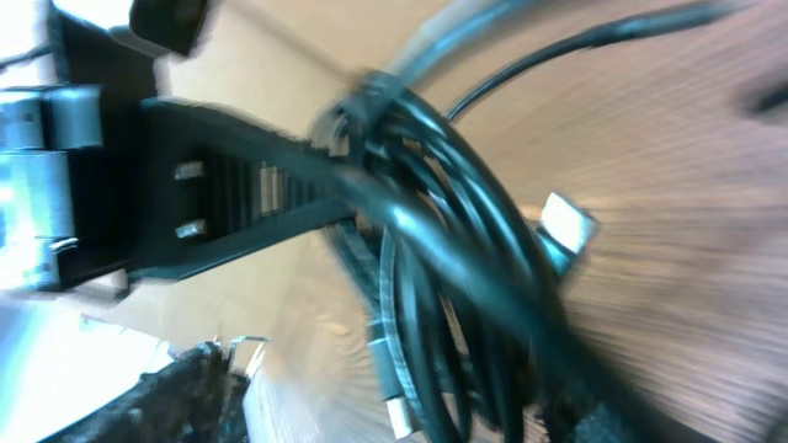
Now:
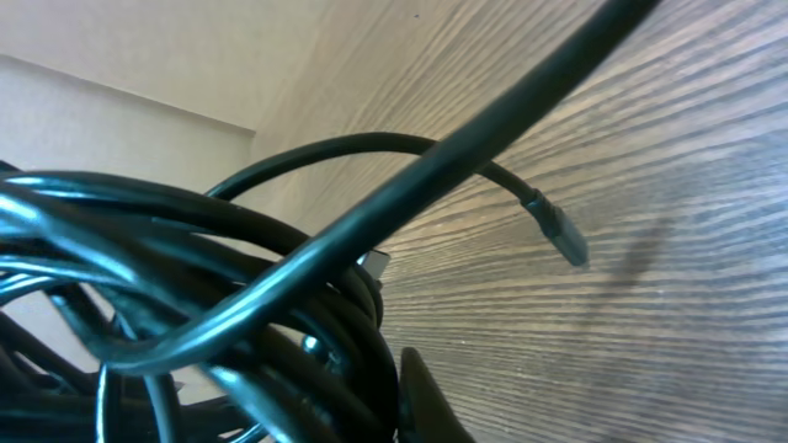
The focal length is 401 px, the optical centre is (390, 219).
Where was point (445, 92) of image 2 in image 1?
[645, 128]
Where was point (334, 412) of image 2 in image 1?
on the gripper
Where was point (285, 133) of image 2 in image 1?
hidden
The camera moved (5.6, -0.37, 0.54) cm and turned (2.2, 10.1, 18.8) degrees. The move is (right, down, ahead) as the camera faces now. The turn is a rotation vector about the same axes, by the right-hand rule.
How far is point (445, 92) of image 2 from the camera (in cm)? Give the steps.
Same point in image 1: (645, 128)
Lens distortion: small
Without the rotation = (645, 128) rotated by (-2.2, -10.1, -18.8) degrees = (519, 91)
Parallax in x = 519 - 445 = 74 px
Pixels from centre = 519 - 390 = 129 px
Depth = (focal length · move right - pixels from centre · move ahead) / parallax = (401 · 5.6 - 129 · 0.54) / 74 = (2245.6 - 69.66) / 74 = 2175.94 / 74 = 29.4 cm
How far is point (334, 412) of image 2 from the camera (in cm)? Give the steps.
Same point in image 1: it moves with the camera, so can't triangulate
Depth by eye ≈ 6.5 cm
